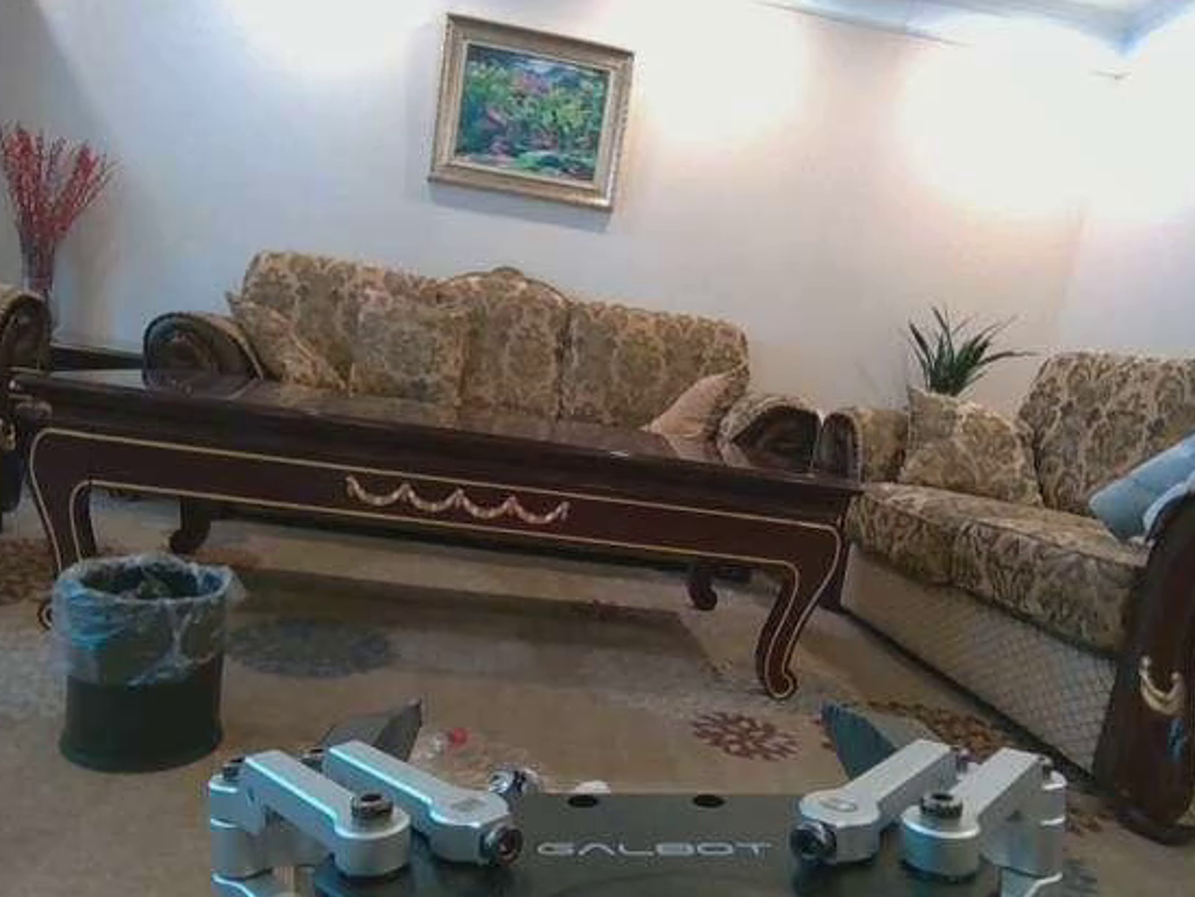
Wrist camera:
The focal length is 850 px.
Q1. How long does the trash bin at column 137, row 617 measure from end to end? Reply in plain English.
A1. The longest side of the trash bin at column 137, row 617 is approximately 338 mm.

